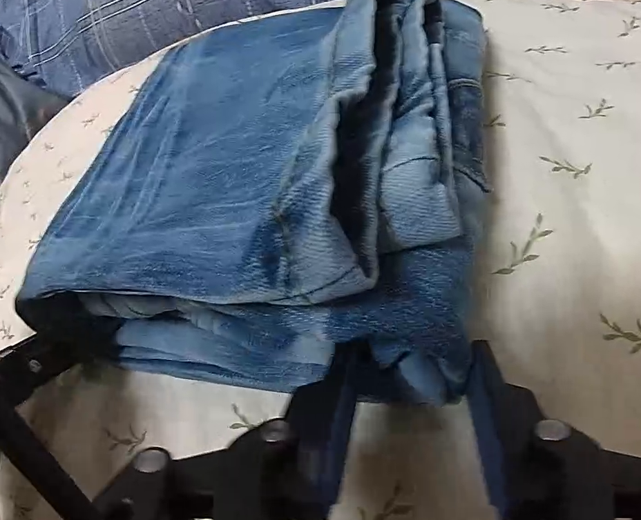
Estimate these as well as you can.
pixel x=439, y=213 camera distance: 0.102 metres.
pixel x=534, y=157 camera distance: 0.163 metres.
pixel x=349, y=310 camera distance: 0.101 metres.
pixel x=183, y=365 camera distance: 0.166 metres.
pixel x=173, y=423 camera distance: 0.160 metres.
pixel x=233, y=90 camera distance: 0.180 metres.
